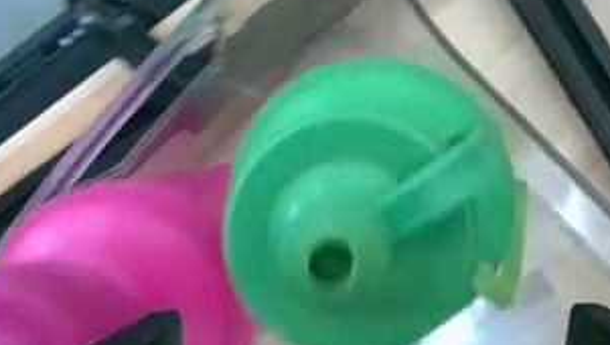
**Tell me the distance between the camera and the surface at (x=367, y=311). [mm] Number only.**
113

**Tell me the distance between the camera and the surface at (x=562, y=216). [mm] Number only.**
284

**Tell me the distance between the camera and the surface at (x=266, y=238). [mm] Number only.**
117

